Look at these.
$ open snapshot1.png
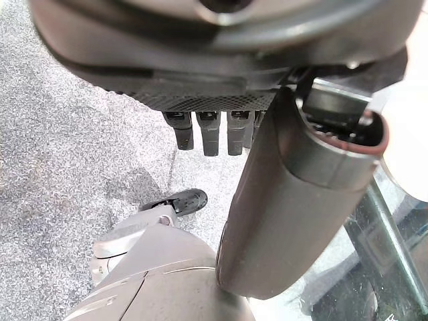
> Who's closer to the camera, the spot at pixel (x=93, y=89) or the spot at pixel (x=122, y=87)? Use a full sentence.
From the camera's viewpoint, the closer of the spot at pixel (x=93, y=89) and the spot at pixel (x=122, y=87) is the spot at pixel (x=122, y=87).
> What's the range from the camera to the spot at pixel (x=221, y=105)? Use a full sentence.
The camera sees the spot at pixel (x=221, y=105) at a depth of 89 mm.
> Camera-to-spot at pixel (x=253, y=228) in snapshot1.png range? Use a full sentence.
The spot at pixel (x=253, y=228) in snapshot1.png has a depth from the camera of 68 mm.
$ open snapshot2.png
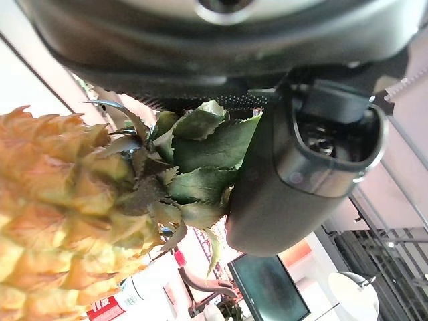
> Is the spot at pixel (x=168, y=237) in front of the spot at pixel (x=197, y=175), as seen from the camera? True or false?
false
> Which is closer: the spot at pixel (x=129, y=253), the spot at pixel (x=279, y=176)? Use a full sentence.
In the depth comparison of the spot at pixel (x=129, y=253) and the spot at pixel (x=279, y=176), the closer one is the spot at pixel (x=279, y=176).
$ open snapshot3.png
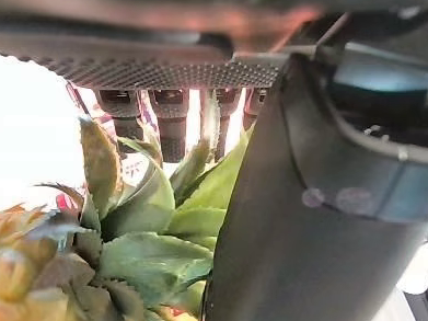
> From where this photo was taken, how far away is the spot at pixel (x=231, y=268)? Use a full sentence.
The spot at pixel (x=231, y=268) is at a depth of 74 mm.
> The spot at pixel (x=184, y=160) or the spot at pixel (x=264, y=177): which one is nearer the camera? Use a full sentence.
Of the spot at pixel (x=184, y=160) and the spot at pixel (x=264, y=177), the shallower in depth is the spot at pixel (x=264, y=177).
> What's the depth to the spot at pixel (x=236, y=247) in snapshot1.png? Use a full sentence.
The spot at pixel (x=236, y=247) in snapshot1.png is at a depth of 78 mm.
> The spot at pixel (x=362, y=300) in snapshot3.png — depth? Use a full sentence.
The photo places the spot at pixel (x=362, y=300) in snapshot3.png at a depth of 66 mm.
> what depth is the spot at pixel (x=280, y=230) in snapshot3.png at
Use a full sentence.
The spot at pixel (x=280, y=230) in snapshot3.png is at a depth of 60 mm.
